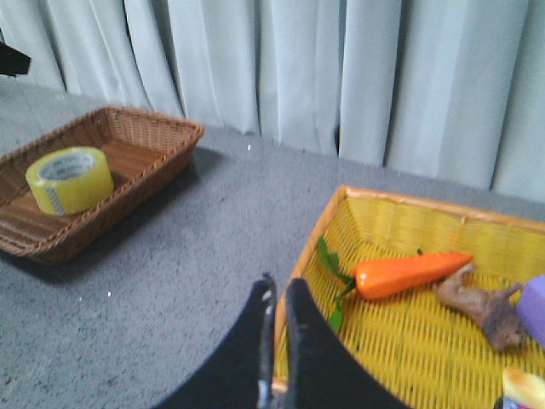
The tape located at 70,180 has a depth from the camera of 22.7 inches.
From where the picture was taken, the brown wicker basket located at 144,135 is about 29.5 inches away.
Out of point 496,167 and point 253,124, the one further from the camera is point 253,124.
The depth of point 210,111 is 32.0 inches.
